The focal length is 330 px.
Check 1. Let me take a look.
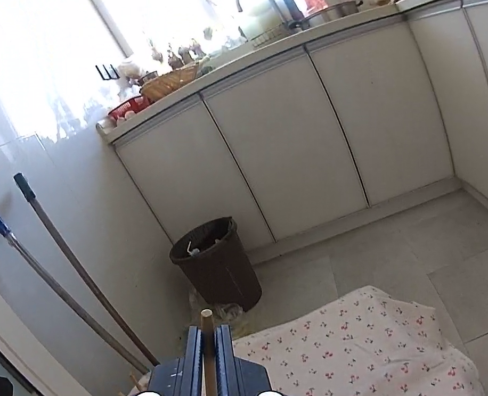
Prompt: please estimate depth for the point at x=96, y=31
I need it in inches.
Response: 58.4 inches

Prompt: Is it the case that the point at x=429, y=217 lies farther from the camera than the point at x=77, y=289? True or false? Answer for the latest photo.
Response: true

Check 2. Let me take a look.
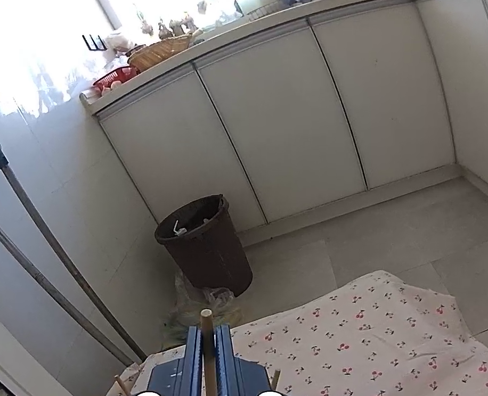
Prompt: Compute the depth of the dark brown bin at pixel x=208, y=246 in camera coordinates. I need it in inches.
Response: 37.8 inches

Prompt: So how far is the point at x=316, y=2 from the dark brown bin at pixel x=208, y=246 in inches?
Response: 33.6 inches

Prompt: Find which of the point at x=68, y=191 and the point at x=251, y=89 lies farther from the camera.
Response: the point at x=251, y=89

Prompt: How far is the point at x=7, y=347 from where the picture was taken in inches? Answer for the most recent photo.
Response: 14.1 inches

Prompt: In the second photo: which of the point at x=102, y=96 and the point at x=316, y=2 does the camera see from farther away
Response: the point at x=102, y=96

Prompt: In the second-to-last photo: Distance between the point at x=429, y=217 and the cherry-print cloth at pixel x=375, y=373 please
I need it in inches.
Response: 35.7 inches

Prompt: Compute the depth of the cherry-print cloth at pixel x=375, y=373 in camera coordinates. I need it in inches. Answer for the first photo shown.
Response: 15.8 inches

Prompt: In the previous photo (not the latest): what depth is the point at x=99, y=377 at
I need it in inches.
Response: 26.4 inches

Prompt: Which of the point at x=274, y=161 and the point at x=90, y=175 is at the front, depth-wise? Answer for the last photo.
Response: the point at x=90, y=175

